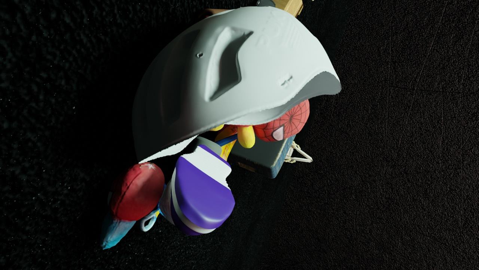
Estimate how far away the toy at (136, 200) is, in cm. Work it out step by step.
Edges: (99, 242), (164, 181)
True size ≈ 11.9 cm
Size in pixels = √((164 - 99)² + (242 - 181)²) = 89 px
Focal length ≈ 340 px
Distance from the camera = focal length × true size / size in pixels = 340 × 11.9 / 89 = 45.5 cm
